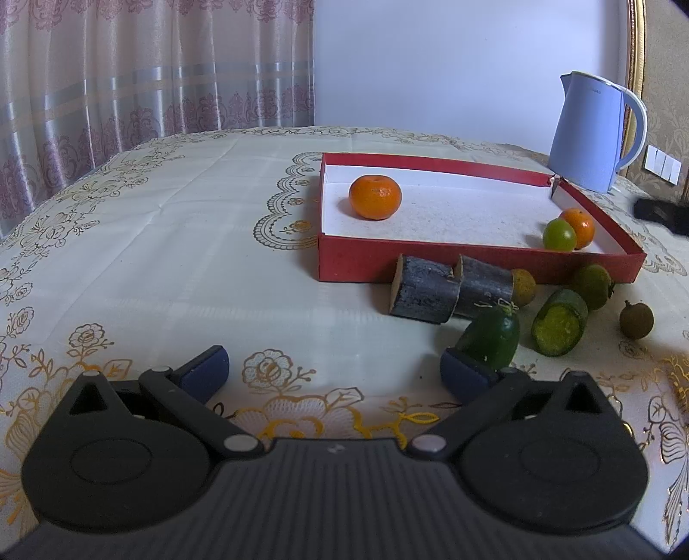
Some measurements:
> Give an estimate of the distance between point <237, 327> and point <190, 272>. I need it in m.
They're about 0.069 metres apart.
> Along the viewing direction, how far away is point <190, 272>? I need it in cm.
Somewhere near 21.1 centimetres.
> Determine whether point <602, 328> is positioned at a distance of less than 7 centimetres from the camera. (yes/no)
No.
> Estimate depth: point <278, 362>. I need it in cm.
The depth is 15.2 centimetres.
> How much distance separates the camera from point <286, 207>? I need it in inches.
The depth is 11.8 inches.
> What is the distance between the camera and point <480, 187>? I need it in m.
0.350 metres, roughly.
